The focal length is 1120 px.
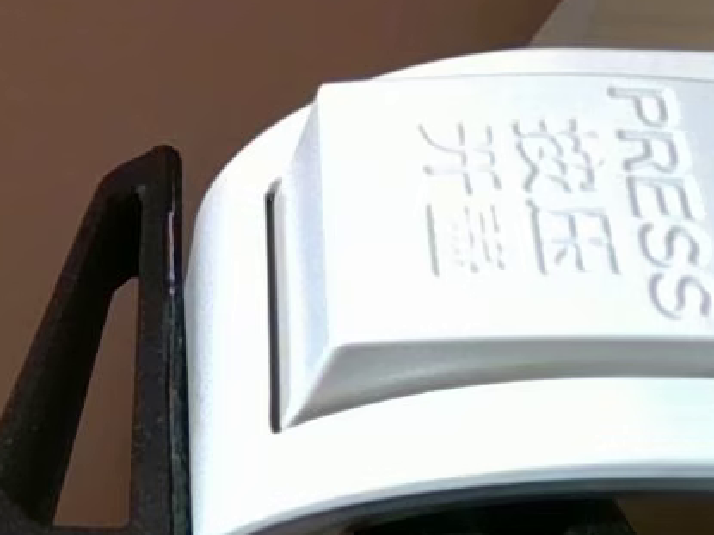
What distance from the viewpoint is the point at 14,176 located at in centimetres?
43.5

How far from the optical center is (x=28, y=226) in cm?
44.5

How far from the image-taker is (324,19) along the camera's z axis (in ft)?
1.607

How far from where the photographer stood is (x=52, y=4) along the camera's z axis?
0.423 meters

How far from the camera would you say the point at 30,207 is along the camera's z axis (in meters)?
0.443

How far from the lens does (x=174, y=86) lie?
46.1 cm

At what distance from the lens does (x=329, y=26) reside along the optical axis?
19.39 inches
